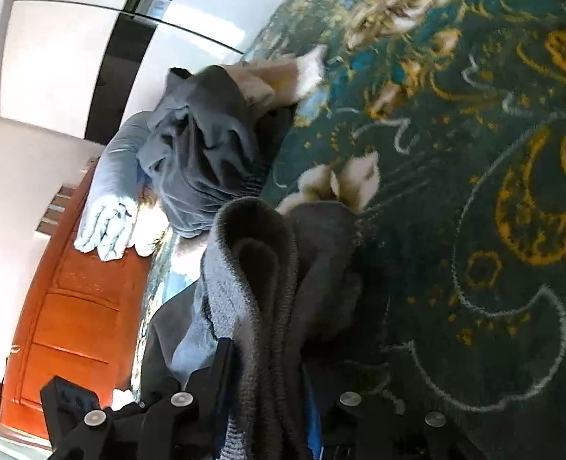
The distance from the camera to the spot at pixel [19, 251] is 109.9 cm.
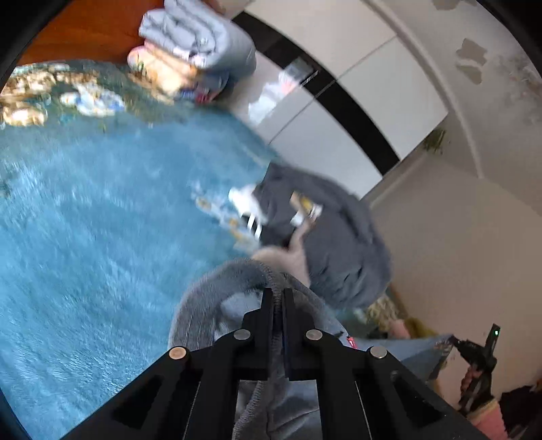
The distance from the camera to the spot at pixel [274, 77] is 133.5 cm.
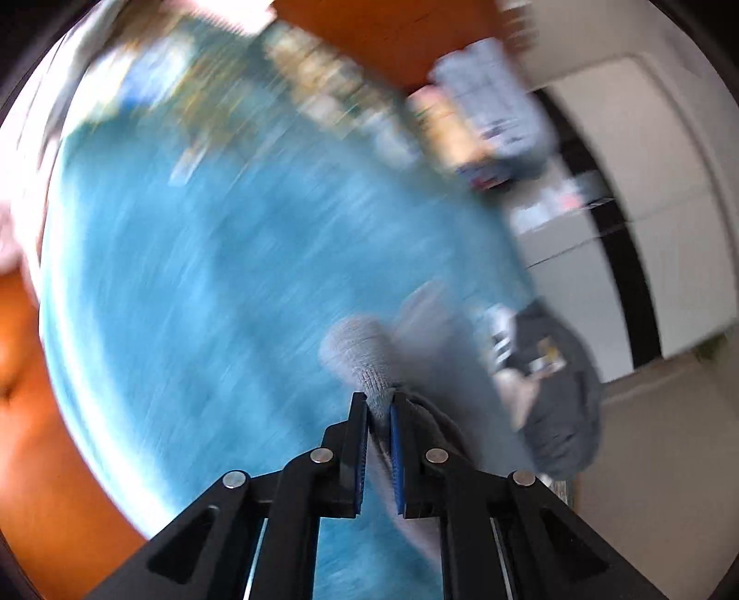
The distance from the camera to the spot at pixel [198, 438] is 13.5 cm.
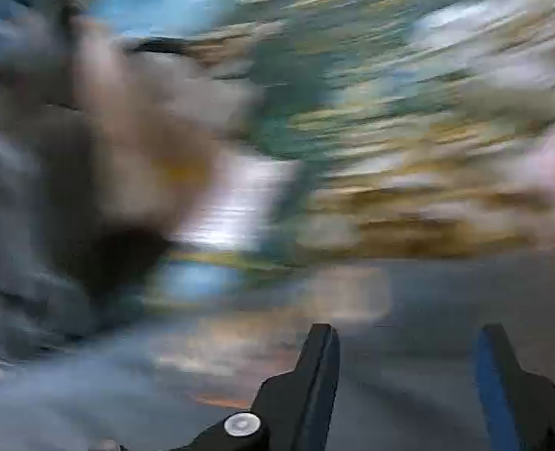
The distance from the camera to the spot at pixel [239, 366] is 27.0 cm.
